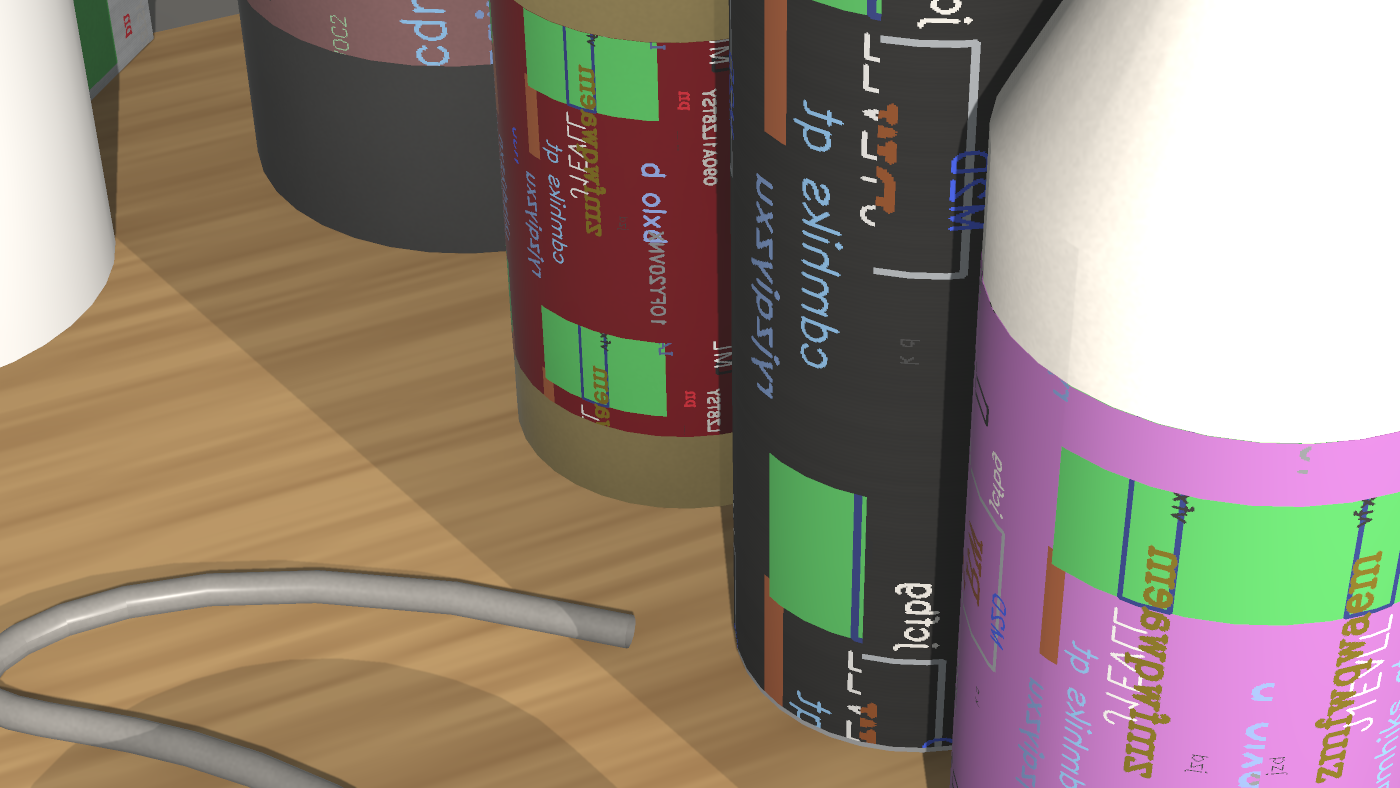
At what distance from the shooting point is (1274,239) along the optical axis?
27.7 centimetres

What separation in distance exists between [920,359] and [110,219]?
0.677ft

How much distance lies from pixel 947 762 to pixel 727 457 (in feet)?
0.222

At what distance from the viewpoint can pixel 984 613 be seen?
332 mm

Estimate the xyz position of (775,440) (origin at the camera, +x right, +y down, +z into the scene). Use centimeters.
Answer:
(1.0, 0.6, 37.6)

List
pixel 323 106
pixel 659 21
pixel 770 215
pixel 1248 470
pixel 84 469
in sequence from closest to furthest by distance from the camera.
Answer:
pixel 1248 470 → pixel 770 215 → pixel 659 21 → pixel 84 469 → pixel 323 106

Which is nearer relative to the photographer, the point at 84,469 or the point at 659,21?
the point at 659,21

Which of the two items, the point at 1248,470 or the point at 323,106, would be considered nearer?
the point at 1248,470

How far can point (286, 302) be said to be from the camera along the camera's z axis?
19.52 inches

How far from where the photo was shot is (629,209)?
0.414 m

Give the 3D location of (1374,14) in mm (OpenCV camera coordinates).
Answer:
(67, -38, 273)

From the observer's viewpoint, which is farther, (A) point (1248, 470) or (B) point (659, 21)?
(B) point (659, 21)

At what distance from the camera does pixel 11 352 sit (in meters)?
0.481

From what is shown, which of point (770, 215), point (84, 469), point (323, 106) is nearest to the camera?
point (770, 215)

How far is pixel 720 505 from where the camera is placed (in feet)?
1.473

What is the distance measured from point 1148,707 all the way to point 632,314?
0.444ft

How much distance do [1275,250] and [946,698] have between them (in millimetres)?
131

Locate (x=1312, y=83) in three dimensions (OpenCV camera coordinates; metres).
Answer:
(0.061, -0.031, 0.274)

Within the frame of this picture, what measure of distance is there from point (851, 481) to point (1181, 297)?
96mm

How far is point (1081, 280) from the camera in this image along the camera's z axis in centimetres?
28.9

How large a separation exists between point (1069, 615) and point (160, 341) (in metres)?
0.223

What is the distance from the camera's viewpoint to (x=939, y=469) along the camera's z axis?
0.366 metres

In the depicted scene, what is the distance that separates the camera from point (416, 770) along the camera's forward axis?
0.403 metres
